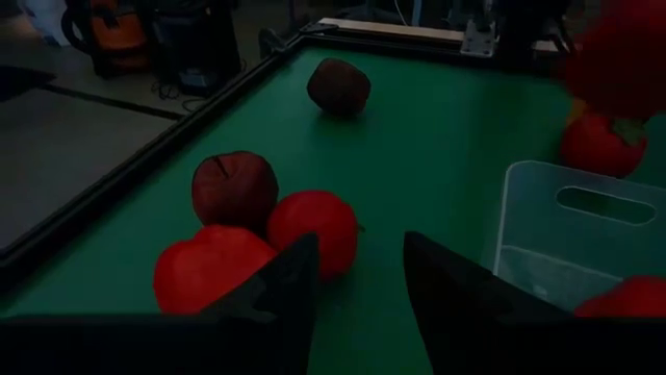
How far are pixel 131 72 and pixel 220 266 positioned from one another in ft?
9.492

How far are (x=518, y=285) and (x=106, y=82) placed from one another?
2.961 m

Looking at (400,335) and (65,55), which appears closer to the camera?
(400,335)

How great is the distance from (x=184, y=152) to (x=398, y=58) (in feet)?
1.276

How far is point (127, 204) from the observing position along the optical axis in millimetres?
333

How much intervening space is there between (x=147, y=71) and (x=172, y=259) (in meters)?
2.797

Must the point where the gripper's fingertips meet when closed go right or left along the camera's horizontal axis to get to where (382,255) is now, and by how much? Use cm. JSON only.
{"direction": "right", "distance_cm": 2.9}

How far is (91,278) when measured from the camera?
0.271 meters

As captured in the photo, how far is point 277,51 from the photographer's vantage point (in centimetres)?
57.4

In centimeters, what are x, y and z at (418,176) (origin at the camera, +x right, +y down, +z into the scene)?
(8.8, -1.5, 35.6)

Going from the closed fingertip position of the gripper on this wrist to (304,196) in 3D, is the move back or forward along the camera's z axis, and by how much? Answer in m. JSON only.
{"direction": "forward", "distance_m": 0.138}

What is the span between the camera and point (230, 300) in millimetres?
63

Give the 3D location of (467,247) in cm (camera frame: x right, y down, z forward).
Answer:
(11.3, 4.8, 28.8)

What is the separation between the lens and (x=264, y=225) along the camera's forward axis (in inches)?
10.51

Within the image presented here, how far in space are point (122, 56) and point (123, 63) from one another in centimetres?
4.7

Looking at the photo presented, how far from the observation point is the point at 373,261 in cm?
27.9

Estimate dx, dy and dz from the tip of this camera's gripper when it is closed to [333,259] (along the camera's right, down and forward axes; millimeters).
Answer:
(-12, 29, 126)

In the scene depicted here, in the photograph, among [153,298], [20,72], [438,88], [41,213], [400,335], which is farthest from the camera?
[20,72]

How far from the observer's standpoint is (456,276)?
73 millimetres

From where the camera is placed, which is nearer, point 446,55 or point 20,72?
point 446,55

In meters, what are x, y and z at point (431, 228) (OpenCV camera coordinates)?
(0.086, 0.034, 0.304)

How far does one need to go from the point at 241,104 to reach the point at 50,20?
339.8cm

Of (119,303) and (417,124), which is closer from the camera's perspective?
(119,303)

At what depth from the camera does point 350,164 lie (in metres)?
0.375

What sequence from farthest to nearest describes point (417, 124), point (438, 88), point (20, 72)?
1. point (20, 72)
2. point (438, 88)
3. point (417, 124)

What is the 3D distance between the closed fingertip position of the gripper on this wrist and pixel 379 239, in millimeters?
191

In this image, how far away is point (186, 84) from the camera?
226.2 centimetres
